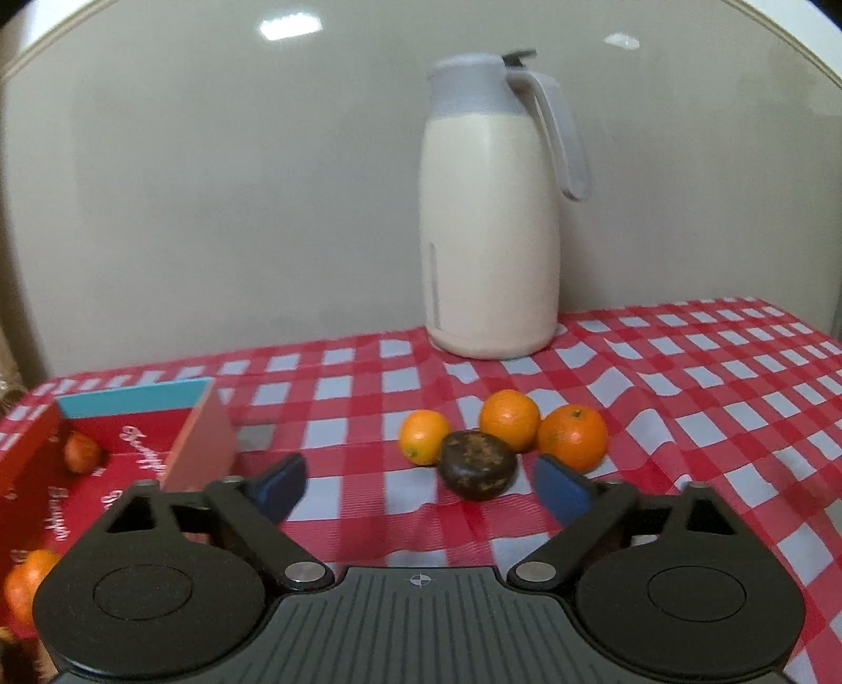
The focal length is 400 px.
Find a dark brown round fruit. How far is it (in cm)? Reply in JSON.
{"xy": [478, 463], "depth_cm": 19.7}
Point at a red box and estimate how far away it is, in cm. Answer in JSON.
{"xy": [121, 468], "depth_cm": 22.7}
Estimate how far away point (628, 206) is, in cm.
41.7
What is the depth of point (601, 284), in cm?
46.0
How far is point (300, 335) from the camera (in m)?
0.460
